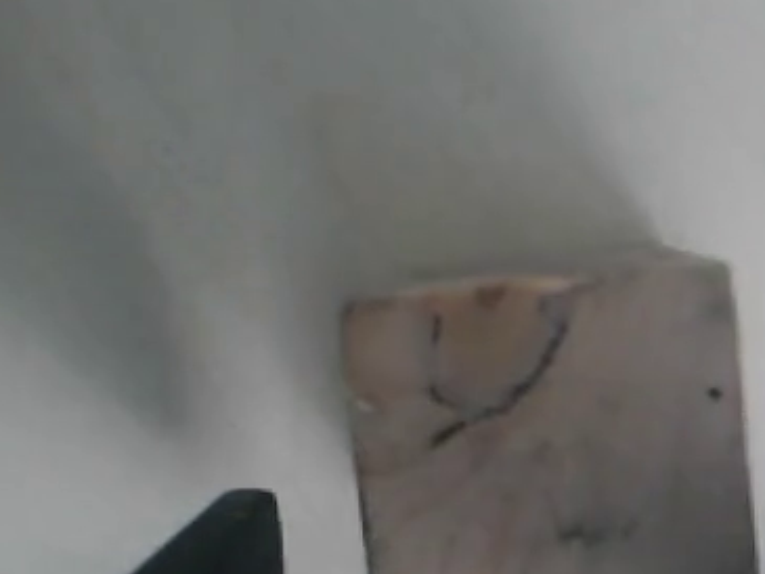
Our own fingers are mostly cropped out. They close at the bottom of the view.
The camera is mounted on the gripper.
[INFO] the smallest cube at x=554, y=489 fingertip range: 2 cm.
